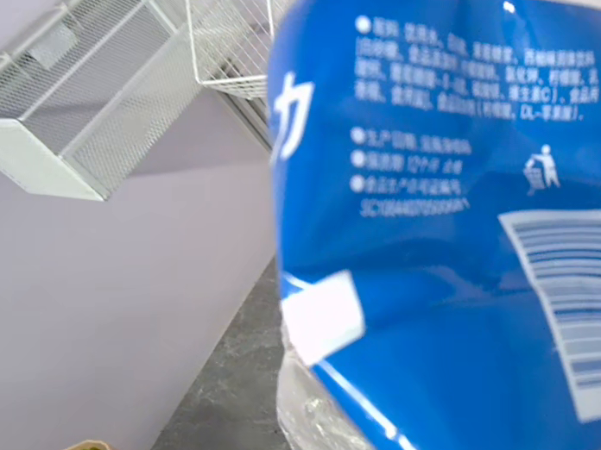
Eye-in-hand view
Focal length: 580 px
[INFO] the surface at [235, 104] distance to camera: 98cm.
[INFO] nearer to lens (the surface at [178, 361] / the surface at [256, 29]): The surface at [256, 29].
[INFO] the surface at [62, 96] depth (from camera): 80cm.
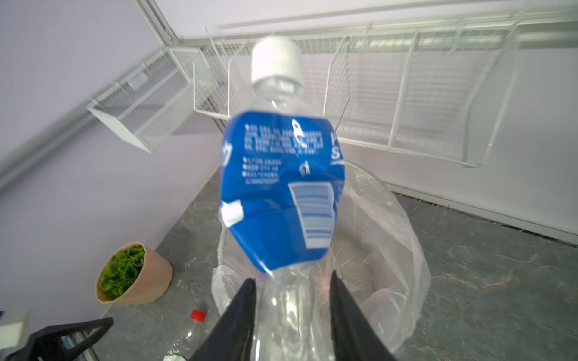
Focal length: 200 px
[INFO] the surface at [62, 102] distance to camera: 46cm.
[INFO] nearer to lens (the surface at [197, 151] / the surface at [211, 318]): The surface at [211, 318].
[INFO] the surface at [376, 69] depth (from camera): 39cm.
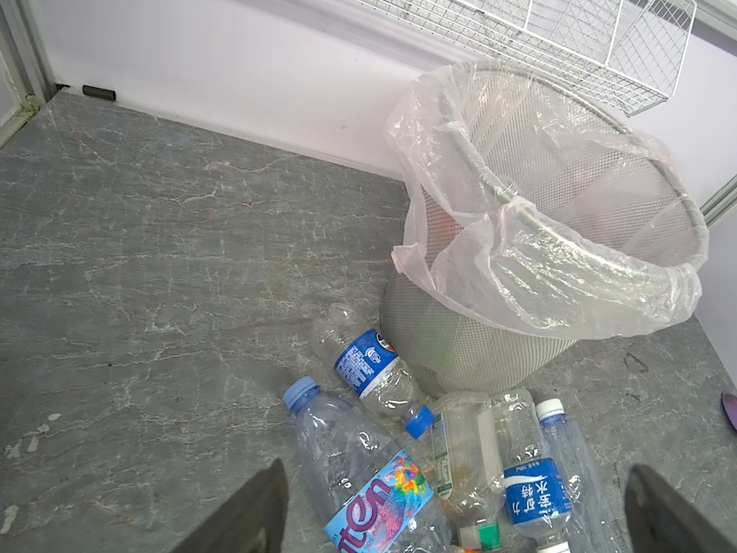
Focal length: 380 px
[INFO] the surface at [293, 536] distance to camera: 36cm.
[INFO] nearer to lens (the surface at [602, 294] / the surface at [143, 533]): The surface at [602, 294].
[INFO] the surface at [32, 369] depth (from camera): 40cm.
